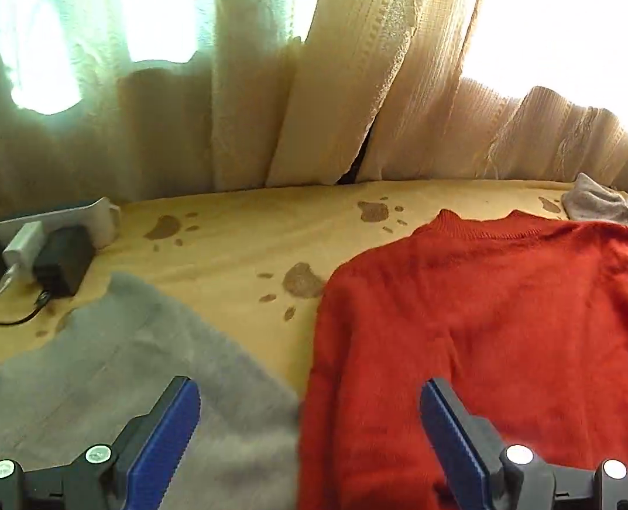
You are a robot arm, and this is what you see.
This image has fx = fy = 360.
Compute the depth of the spot at pixel column 582, row 344 in camera coordinates. In centimeters, please. A rough figure will do. Leave out the unit. 24
Check if the spot at pixel column 250, row 463 is closer to camera than the spot at pixel column 577, row 266. Yes
Between the spot at pixel column 260, row 114 and the spot at pixel column 168, row 465, which is at greater depth? spot at pixel column 260, row 114
Can you tell how far the spot at pixel column 145, row 90 is from the camera (centimeters)? A rough figure will do. Leave out the unit. 32
